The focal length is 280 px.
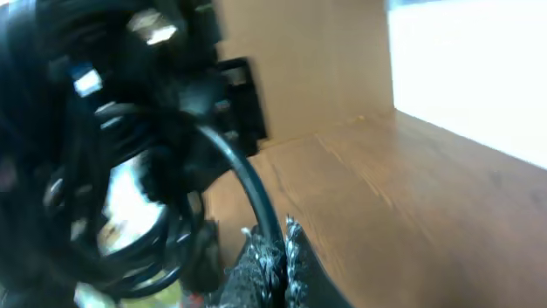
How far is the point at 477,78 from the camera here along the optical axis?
0.727m

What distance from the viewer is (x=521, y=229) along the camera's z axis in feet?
1.627

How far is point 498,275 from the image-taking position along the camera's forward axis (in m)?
0.435

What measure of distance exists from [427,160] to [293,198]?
368 millimetres

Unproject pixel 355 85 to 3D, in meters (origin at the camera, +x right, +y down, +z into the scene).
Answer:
(0.303, -0.254, 1.044)

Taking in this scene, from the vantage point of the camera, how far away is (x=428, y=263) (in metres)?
0.479

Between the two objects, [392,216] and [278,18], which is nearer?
[392,216]

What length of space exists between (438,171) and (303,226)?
1.199 ft

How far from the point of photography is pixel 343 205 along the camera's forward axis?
671 mm

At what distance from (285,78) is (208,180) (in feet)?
2.843

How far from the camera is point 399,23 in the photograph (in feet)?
3.112

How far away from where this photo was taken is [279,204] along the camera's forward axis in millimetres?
735

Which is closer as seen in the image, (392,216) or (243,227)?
(392,216)

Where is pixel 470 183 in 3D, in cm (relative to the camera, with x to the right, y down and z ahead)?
(44.1, 6.6, 63.1)

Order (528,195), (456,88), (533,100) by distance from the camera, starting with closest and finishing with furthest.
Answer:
(528,195) < (533,100) < (456,88)

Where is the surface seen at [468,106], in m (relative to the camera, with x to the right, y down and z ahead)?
(0.540, -0.130, 0.779)

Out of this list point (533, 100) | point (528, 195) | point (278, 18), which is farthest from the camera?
point (278, 18)

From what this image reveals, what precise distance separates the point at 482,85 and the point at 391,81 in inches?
14.99

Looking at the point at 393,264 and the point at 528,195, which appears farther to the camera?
the point at 528,195

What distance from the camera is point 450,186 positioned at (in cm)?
63.8

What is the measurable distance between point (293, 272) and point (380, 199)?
647mm

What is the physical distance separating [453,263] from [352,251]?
0.543ft

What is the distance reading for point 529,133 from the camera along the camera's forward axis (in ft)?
2.109
